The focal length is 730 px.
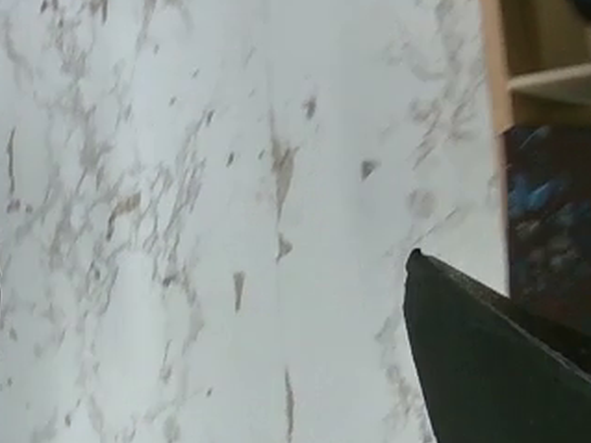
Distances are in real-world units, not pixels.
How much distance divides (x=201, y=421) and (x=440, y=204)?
17.9 cm

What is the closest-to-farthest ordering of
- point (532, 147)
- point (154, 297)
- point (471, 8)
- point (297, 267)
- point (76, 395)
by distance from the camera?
point (532, 147), point (471, 8), point (297, 267), point (154, 297), point (76, 395)

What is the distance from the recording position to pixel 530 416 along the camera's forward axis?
9.8 cm

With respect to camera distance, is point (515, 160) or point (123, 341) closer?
point (515, 160)

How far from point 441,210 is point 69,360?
27.2 cm

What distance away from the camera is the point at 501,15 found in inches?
10.27

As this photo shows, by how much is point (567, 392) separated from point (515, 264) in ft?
0.439

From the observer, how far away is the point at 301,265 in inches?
14.37

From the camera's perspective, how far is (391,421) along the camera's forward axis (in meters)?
0.333

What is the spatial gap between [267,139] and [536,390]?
0.968 feet

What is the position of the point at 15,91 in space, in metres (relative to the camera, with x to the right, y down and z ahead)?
(-0.211, -0.098, 0.522)

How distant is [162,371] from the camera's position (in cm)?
41.8

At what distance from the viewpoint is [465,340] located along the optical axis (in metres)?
0.120

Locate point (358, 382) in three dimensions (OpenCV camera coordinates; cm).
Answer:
(2.8, 7.3, 34.4)

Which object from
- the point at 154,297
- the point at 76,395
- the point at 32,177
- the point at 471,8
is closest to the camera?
the point at 471,8

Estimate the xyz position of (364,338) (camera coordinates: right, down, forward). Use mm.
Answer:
(31, 53, 344)

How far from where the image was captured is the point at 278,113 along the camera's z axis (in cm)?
37.7

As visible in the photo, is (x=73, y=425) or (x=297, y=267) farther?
(x=73, y=425)

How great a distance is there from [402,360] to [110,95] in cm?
25.3

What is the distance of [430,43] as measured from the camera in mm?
330

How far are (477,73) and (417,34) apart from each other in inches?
1.38

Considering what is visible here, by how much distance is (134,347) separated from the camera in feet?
1.418

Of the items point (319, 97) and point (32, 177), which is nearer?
point (319, 97)
